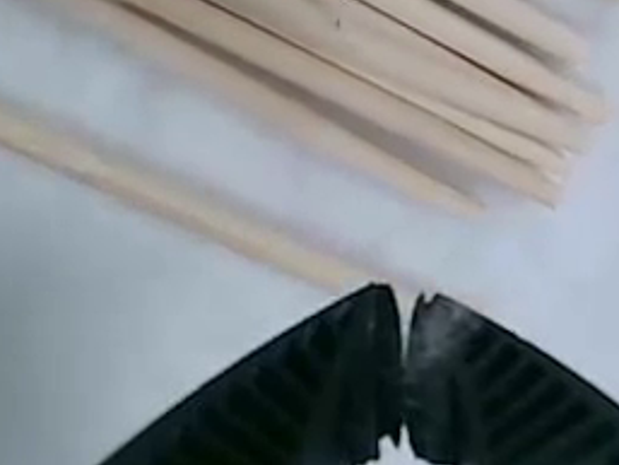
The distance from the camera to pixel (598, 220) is 198 mm.
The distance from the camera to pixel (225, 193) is 195 mm.
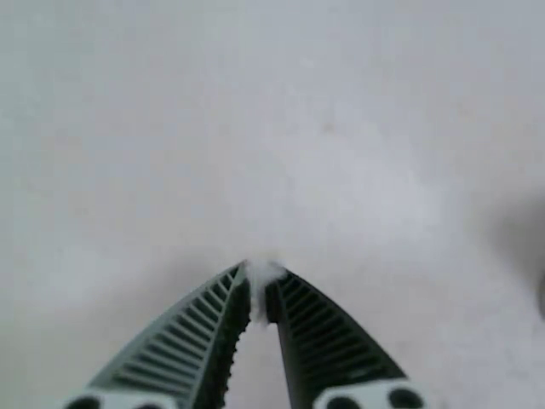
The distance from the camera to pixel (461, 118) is 131 mm.
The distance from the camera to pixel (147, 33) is 125 mm.
